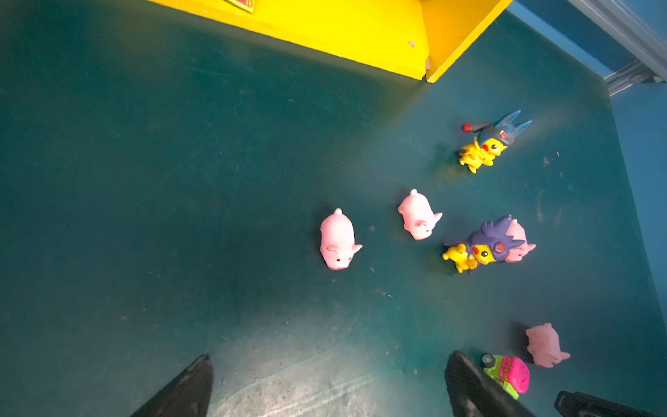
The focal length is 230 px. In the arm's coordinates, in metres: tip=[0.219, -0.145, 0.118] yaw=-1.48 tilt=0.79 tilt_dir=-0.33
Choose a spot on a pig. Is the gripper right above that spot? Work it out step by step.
Pig: at (339, 248)
Spot straight below the gripper: (279, 323)
Gap right in the image ≈ 0.043 m
Gap up in the image ≈ 0.056 m
Image right, in the arm's axes = (cos(yaw), sin(yaw)) = (cos(-1.48), sin(-1.48)) = (0.091, -0.996)
Image up, in the arm's axes = (-sin(yaw), cos(yaw)) = (0.996, 0.091)
Move = gap right × image right + gap up × image up = 0.043 × (0.091, -0.996) + 0.056 × (0.996, 0.091) = (0.060, -0.038) m
Target = tip + move = (0.219, -0.145) + (0.060, -0.038) = (0.279, -0.183) m
Distance to move = √(0.060² + (-0.038)²) = 0.071 m
Lined up (within 0.02 m)? 0.071 ≥ 0.02, so no
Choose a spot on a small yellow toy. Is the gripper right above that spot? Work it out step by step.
Small yellow toy: at (496, 136)
Spot straight below the gripper: (279, 323)
Gap right in the image ≈ 0.229 m
Gap up in the image ≈ 0.182 m
Image right, in the arm's axes = (cos(yaw), sin(yaw)) = (cos(-1.48), sin(-1.48)) = (0.091, -0.996)
Image up, in the arm's axes = (-sin(yaw), cos(yaw)) = (0.996, 0.091)
Move = gap right × image right + gap up × image up = 0.229 × (0.091, -0.996) + 0.182 × (0.996, 0.091) = (0.202, -0.212) m
Target = tip + move = (0.219, -0.145) + (0.202, -0.212) = (0.421, -0.357) m
Distance to move = √(0.202² + (-0.212)²) = 0.293 m
Lined up (within 0.02 m)? 0.293 ≥ 0.02, so no
